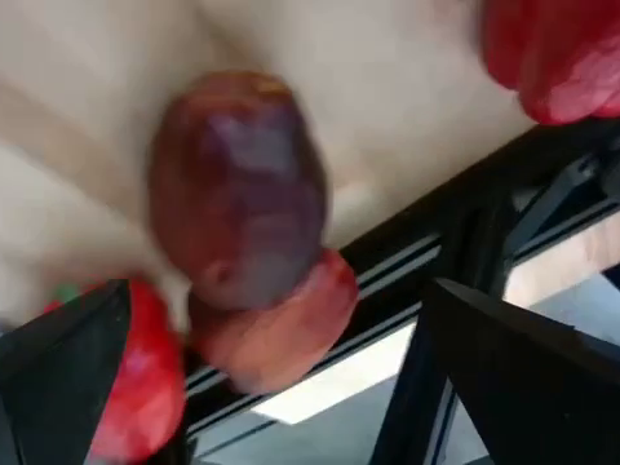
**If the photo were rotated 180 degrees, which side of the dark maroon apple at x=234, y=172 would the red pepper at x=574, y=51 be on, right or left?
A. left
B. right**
A

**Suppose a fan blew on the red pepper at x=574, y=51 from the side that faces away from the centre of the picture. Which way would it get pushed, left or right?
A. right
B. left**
B

